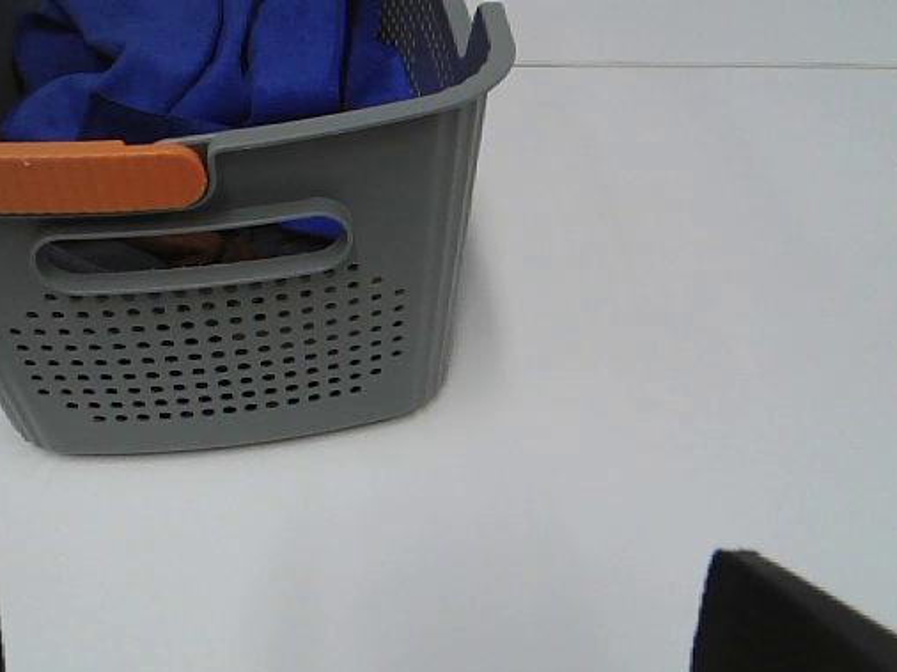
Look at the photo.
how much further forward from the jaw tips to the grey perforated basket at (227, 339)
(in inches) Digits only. 10
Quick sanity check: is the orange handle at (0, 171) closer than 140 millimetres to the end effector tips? no
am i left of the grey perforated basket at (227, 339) no
